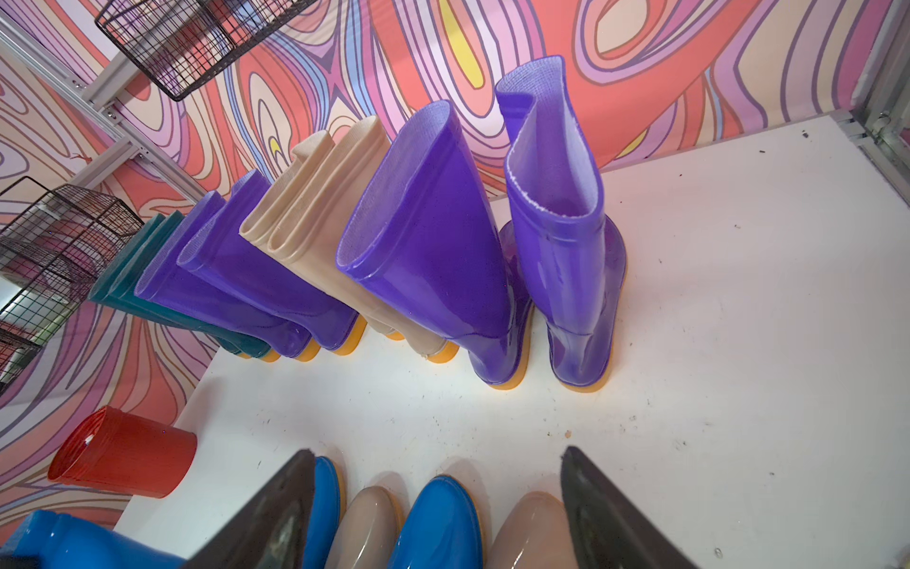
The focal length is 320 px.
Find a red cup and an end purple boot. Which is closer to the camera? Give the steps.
Red cup: pixel (124, 453), depth ≈ 51.1 cm
End purple boot: pixel (570, 240), depth ≈ 14.9 cm
Comparison: 14.9 < 51.1
Answer: end purple boot
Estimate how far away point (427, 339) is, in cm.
41.7
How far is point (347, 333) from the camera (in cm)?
53.9
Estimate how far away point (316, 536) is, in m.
0.361
